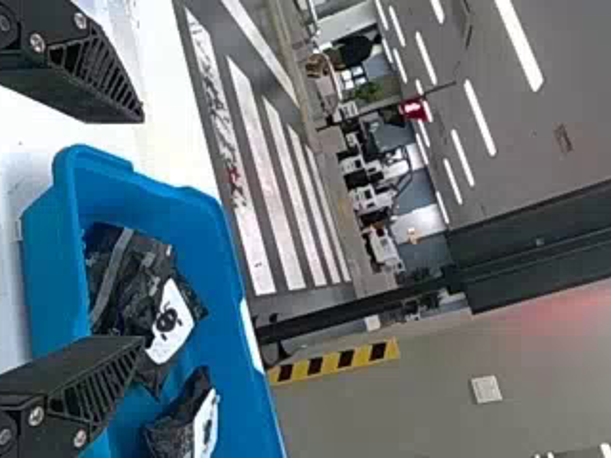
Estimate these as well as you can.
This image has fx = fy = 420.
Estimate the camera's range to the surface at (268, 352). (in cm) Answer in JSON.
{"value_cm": 255.0}

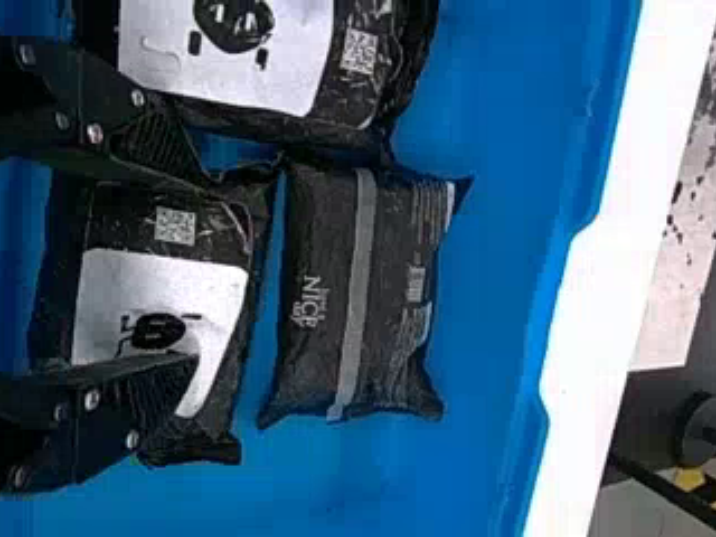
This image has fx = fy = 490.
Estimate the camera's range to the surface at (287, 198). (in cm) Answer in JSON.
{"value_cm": 19.6}

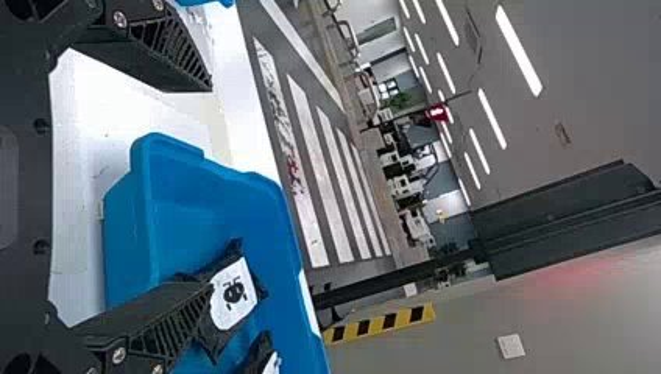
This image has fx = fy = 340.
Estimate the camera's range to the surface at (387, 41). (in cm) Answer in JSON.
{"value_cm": 789.8}

